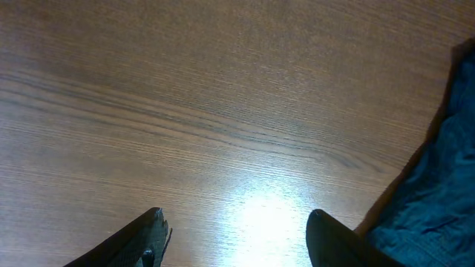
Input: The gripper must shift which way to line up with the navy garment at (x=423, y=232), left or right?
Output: Confirmed: right.
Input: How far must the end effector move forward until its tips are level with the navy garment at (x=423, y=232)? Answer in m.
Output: Roughly 0.191 metres ahead of the tips.
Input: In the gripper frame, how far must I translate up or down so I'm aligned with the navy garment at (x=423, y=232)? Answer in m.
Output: Go 0.210 metres down.
